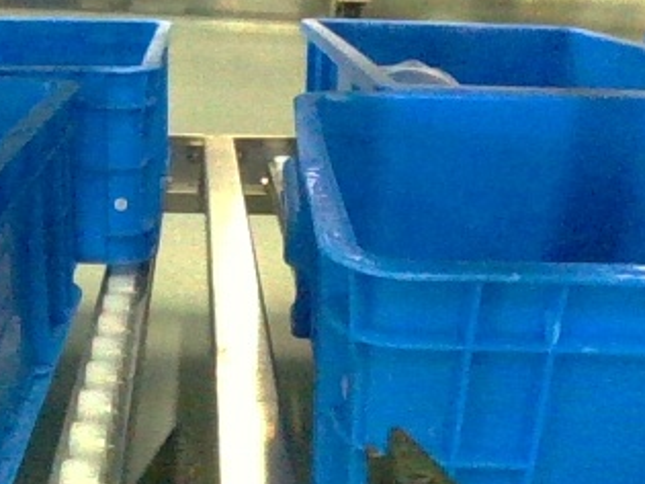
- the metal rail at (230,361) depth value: 21.0 inches
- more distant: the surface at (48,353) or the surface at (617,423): the surface at (48,353)
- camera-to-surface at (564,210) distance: 24.9 inches
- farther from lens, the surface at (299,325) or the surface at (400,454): the surface at (299,325)
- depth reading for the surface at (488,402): 12.0 inches
